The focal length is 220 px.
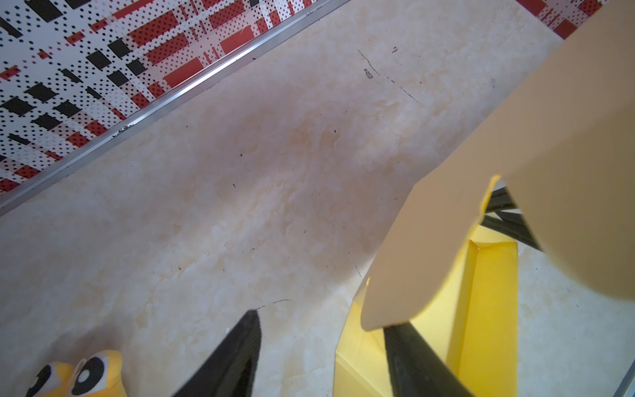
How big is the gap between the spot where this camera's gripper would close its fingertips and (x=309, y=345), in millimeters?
239

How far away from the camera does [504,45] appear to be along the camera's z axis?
1.447ft

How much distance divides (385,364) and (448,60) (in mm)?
480

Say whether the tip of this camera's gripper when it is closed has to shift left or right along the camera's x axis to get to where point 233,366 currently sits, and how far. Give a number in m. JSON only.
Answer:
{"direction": "left", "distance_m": 0.026}

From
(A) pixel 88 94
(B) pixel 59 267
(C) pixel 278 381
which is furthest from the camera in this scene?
(A) pixel 88 94

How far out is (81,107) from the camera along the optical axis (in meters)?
0.34

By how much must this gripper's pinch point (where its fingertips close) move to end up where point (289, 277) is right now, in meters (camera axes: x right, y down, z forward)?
(-0.045, 0.055, 0.218)

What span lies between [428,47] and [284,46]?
273mm

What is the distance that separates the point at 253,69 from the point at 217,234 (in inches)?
10.80

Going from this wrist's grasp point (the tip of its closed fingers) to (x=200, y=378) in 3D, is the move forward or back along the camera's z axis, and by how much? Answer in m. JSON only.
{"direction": "back", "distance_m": 0.033}

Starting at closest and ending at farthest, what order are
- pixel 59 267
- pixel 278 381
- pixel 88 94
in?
pixel 278 381, pixel 59 267, pixel 88 94

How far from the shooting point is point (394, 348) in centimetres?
8.0

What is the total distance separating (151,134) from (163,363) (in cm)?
30.6

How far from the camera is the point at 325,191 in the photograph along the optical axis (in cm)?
34.7

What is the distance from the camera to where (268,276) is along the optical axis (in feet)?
1.02

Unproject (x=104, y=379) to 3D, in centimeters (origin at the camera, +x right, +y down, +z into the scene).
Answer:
(-22.4, 17.6, 22.9)

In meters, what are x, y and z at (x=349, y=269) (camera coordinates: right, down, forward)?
(0.039, 0.098, 0.319)

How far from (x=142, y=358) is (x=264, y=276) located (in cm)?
17.2

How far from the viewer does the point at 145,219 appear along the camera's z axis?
323mm

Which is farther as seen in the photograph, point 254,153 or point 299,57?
point 299,57

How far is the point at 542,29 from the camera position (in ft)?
1.50

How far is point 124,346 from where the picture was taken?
282mm

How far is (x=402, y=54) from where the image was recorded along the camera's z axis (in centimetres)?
42.2

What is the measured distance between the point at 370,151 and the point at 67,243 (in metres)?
0.46

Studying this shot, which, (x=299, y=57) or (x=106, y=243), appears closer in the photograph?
(x=106, y=243)

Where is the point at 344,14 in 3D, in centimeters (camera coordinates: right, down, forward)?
(4.4, -33.6, 44.2)

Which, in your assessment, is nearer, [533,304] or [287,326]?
[287,326]
